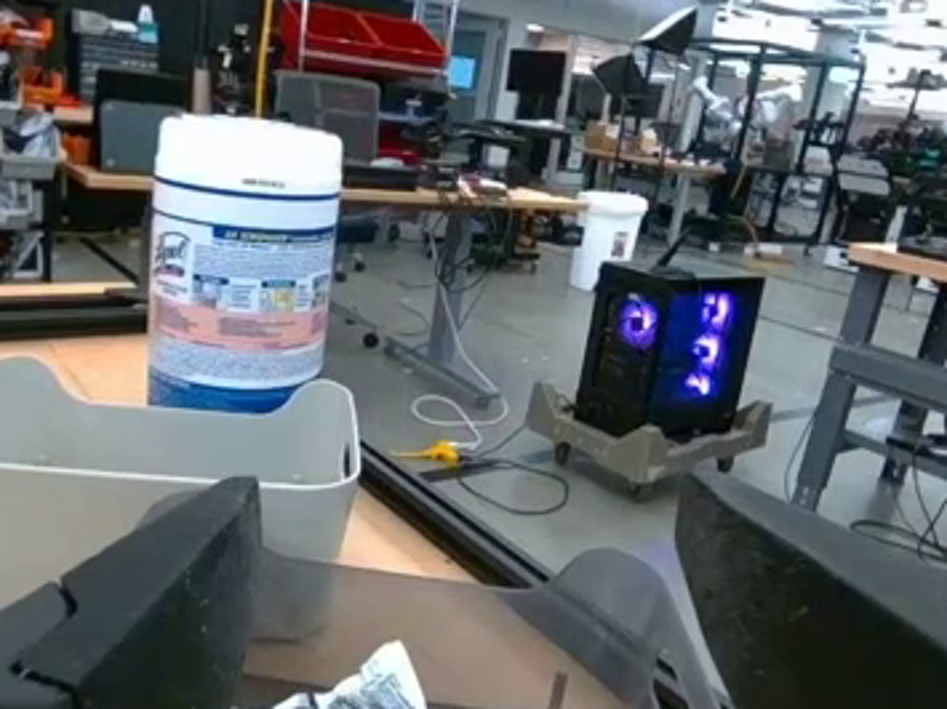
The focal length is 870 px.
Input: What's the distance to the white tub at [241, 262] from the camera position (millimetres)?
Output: 490 millimetres.
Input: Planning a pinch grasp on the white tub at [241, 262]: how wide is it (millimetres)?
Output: 109 millimetres.
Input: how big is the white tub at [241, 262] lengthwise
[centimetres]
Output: 17.0 centimetres.
